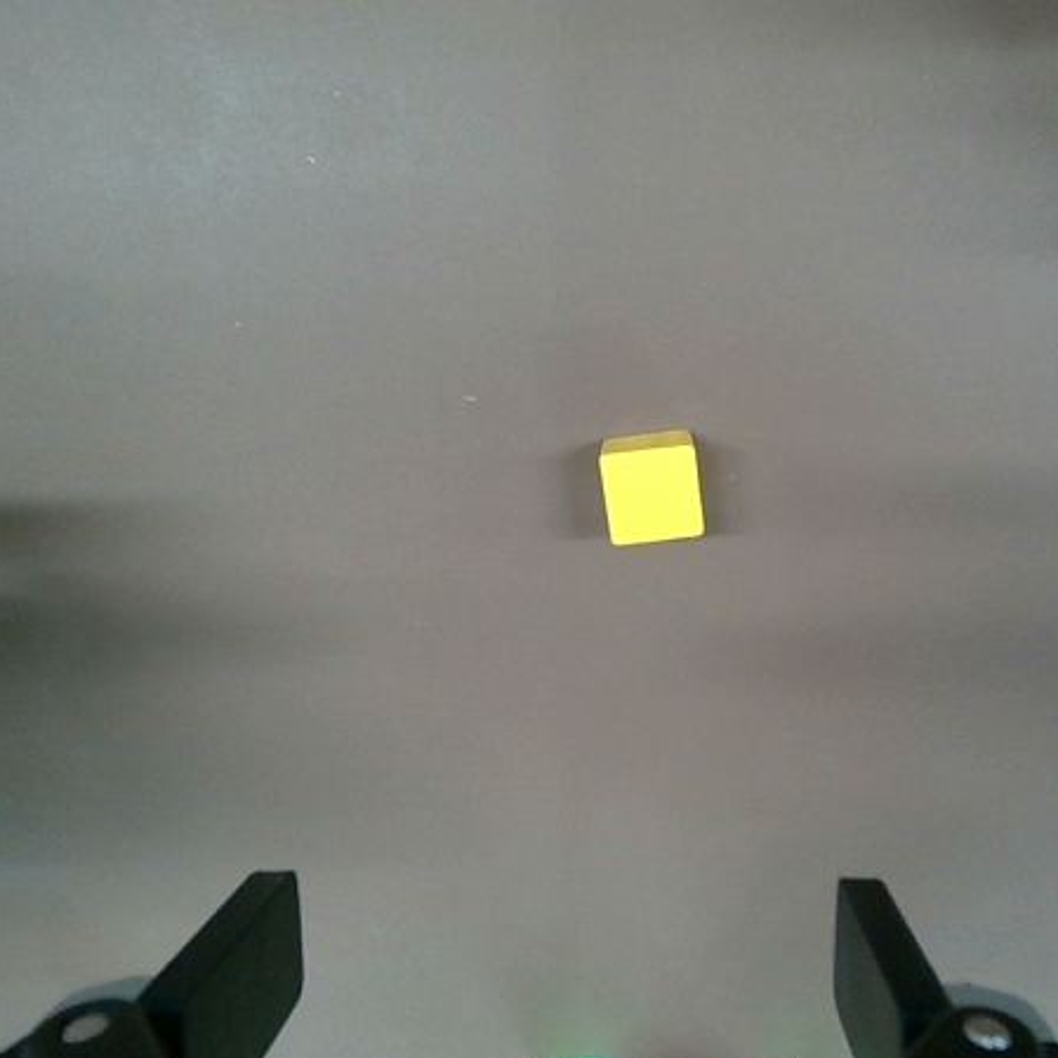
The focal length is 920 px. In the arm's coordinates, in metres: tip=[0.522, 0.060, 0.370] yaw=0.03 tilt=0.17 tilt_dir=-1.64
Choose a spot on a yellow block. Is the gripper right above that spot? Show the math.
Yellow block: pixel (649, 472)
Spot straight below the gripper: (619, 507)
Offset right in the picture ~ 0.016 m
Offset up in the picture ~ 0.019 m
Picture right, in the arm's axes = (cos(yaw), sin(yaw)) = (cos(0.03), sin(0.03)) = (1.000, 0.030)
Picture up, in the arm's axes = (-sin(yaw), cos(yaw)) = (-0.030, 1.000)
Move = offset right * picture right + offset up * picture up = 0.016 * (1.000, 0.030) + 0.019 * (-0.030, 1.000) = (0.015, 0.019) m
Target = tip + move = (0.522, 0.060) + (0.015, 0.019) = (0.537, 0.079) m
Length of the move = sqrt(0.015**2 + 0.019**2) = 0.024 m
Lined up (within 0.02 m)? 0.024 >= 0.02, so no
